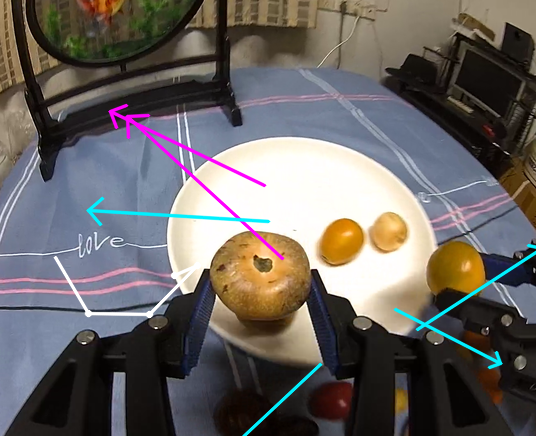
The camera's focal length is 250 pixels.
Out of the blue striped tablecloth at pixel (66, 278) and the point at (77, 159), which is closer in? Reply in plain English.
The closer one is the blue striped tablecloth at pixel (66, 278).
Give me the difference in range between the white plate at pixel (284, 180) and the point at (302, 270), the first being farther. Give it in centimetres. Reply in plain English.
It's 17.8 cm deeper.
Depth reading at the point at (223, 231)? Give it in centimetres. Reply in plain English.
Looks like 23.8 cm.
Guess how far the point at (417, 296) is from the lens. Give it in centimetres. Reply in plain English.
Its depth is about 18.1 cm.
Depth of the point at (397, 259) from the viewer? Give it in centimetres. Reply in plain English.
About 22.6 cm.
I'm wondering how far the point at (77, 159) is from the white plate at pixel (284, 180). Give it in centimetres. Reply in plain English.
My estimate is 32.2 cm.
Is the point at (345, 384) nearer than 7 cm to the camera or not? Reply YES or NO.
NO.
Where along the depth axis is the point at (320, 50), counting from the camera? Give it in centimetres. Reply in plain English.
97.3 cm.
